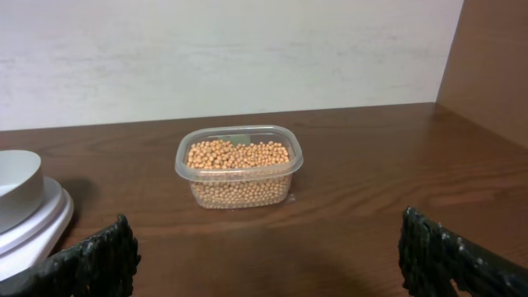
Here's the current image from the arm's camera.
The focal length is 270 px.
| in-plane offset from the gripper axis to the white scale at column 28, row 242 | left by 0.245 m / down by 0.135 m |
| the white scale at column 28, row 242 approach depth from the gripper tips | 0.138 m |
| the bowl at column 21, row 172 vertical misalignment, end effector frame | down by 0.076 m |
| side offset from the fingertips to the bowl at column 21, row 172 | left by 0.267 m |
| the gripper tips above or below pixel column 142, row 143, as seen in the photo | below |
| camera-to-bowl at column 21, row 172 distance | 0.293 m |
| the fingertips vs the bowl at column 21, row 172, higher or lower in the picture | lower |
